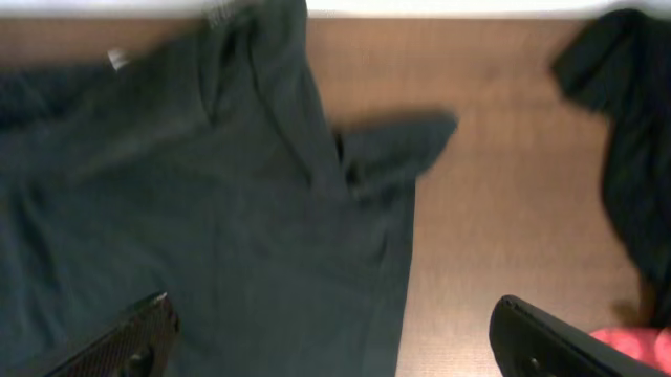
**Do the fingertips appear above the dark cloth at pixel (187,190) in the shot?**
No.

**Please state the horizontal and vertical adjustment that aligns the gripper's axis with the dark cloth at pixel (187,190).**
It's 150 millimetres to the left and 75 millimetres down in the gripper's frame.

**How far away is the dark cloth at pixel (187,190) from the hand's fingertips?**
Close to 293 millimetres.

